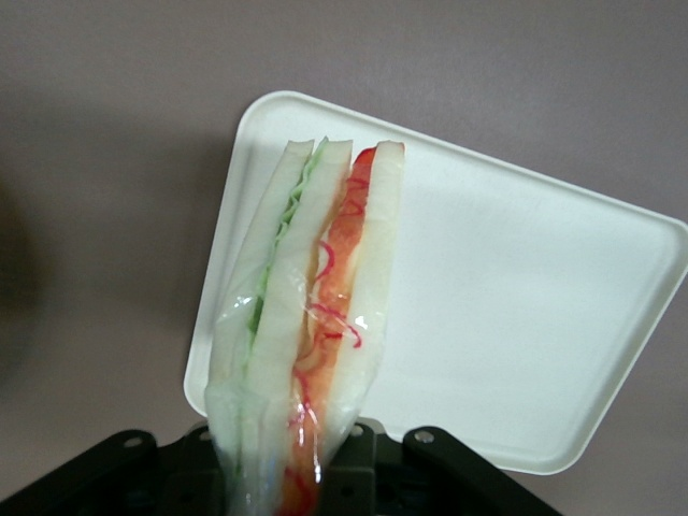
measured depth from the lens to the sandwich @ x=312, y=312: 0.12 metres
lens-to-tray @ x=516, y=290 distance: 0.35 metres
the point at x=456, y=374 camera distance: 0.37 metres
